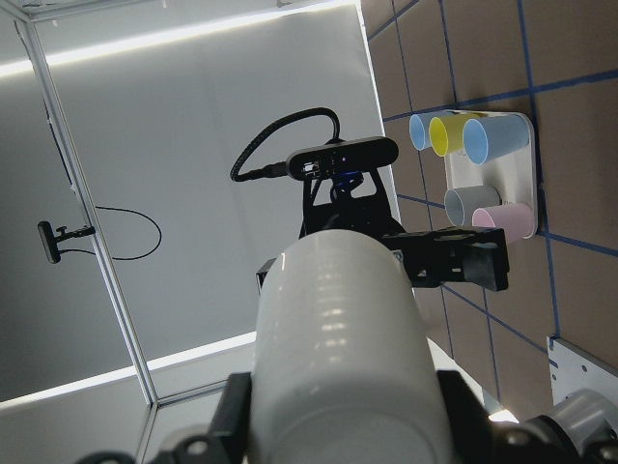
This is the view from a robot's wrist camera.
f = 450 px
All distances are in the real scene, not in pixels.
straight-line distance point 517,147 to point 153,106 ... 163.1 centimeters
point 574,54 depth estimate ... 59.9 centimeters
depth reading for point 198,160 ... 201.2 centimeters
